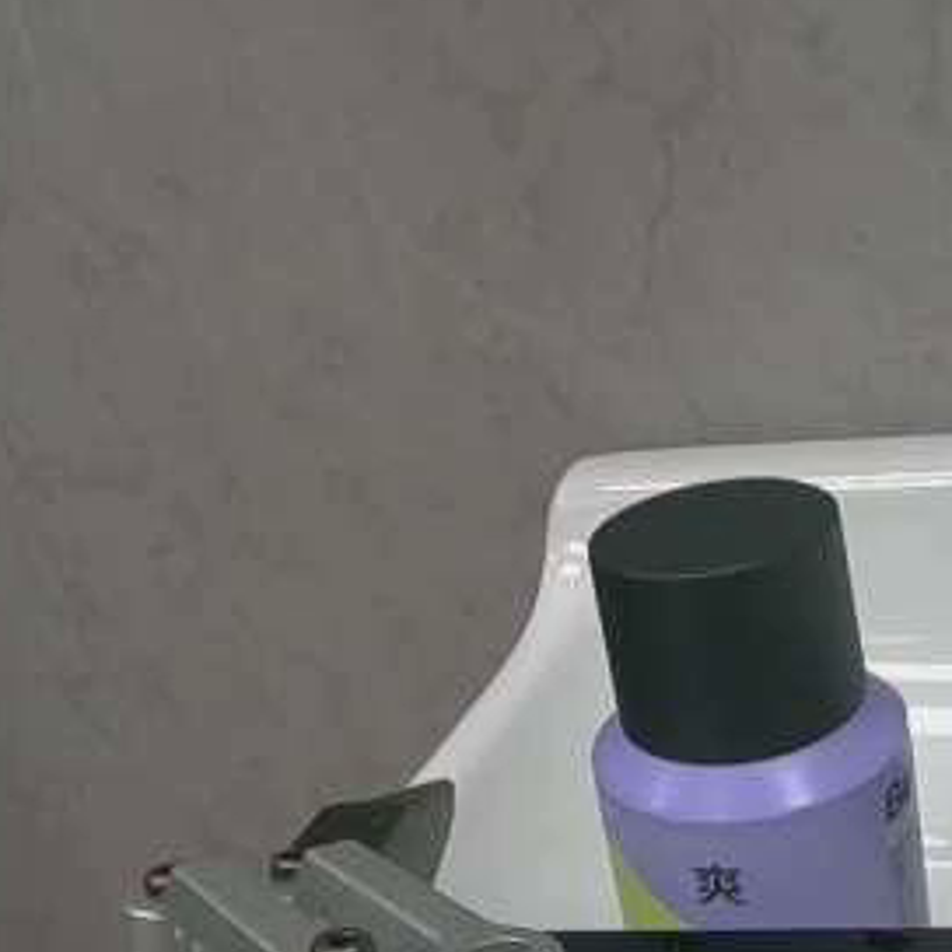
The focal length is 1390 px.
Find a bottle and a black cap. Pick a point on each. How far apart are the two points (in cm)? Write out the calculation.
Bottle: at (754, 754), depth ≈ 17.3 cm
Black cap: at (722, 579), depth ≈ 16.8 cm
Offset across the image ≈ 2.2 cm
Depth offset = 17.3 - 16.8 = 0.5 cm
Straight-line distance = √(offset across the image² + depth offset²) = √(2.2² + 0.5²) = 2.3 cm
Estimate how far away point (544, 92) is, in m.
0.344
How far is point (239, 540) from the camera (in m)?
0.434
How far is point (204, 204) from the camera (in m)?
0.388
